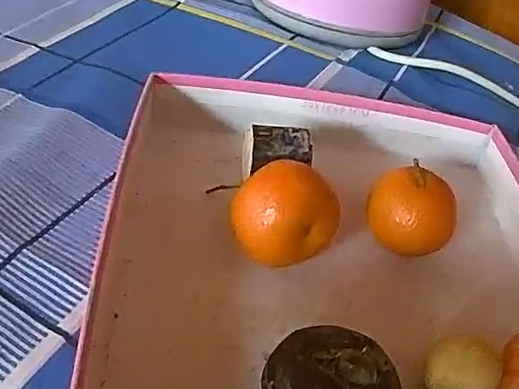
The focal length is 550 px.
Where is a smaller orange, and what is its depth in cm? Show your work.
Position in the image: (412, 203)
Opposite edges: (395, 168), (427, 254)
Apparent size = sqrt((427 - 395)^2 + (254 - 168)^2) = 92 px
Real size ≈ 3.8 cm
Depth = focal length * real size / apparent size = 550 * 3.8 / 92 = 22.7 cm
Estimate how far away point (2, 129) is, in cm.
26.1
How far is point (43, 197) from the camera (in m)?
0.229
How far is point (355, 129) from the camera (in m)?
0.271
